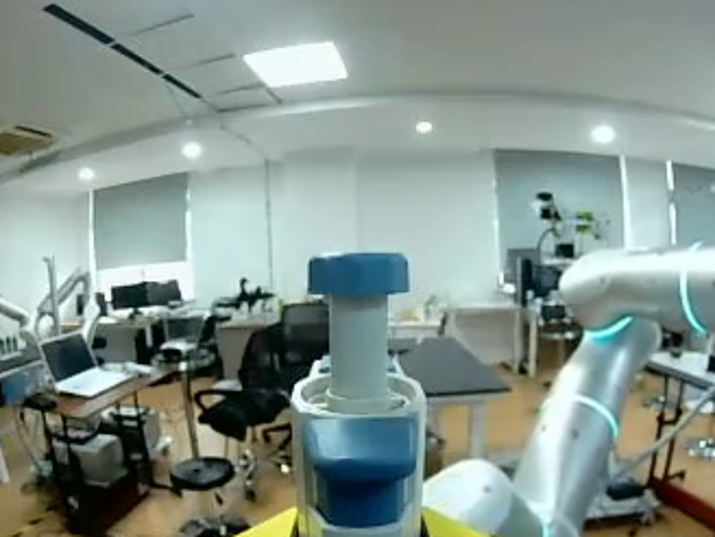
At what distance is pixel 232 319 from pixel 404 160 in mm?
2621

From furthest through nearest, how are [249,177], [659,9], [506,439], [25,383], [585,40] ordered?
1. [249,177]
2. [25,383]
3. [506,439]
4. [585,40]
5. [659,9]

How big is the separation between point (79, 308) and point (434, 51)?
4.724m

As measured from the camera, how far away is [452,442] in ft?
9.622

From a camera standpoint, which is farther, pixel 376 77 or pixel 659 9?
pixel 376 77

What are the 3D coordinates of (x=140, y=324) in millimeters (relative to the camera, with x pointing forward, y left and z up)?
(5091, 2592, -600)

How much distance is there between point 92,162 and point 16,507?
347.9 centimetres

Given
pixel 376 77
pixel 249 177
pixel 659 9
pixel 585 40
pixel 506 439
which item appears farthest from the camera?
pixel 249 177

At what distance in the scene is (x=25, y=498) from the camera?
6.639 ft

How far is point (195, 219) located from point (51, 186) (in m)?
1.988

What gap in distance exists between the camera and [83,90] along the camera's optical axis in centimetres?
272.0

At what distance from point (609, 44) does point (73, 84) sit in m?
3.480

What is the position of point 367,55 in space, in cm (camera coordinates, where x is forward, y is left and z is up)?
(289.6, -6.6, 144.2)

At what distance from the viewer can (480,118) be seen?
13.259 feet

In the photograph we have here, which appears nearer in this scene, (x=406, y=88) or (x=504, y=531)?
(x=504, y=531)

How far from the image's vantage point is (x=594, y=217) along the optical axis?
2.125 metres

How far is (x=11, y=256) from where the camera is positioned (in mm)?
4385

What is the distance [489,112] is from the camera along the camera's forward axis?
3.834m

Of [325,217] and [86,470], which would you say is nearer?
[86,470]

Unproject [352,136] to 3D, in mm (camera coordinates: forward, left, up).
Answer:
(4665, 54, 1370)

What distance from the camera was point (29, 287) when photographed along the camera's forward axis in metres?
4.617

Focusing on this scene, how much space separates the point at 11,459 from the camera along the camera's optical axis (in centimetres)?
253.7

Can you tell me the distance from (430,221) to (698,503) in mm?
4036
